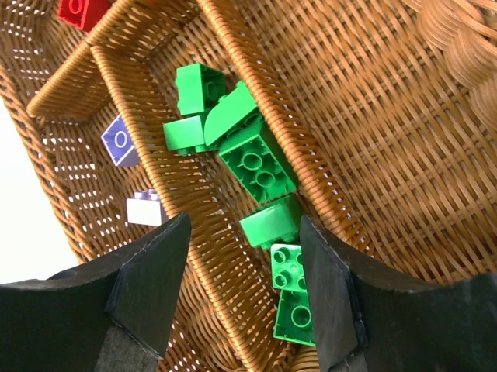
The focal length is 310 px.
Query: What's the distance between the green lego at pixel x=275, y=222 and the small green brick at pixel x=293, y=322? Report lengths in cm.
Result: About 6 cm.
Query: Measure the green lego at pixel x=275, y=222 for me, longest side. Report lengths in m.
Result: 0.04 m end to end.
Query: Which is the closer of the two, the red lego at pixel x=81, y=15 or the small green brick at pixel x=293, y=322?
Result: The small green brick is nearer the lens.
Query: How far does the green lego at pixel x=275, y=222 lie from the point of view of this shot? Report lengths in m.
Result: Maybe 0.19 m.
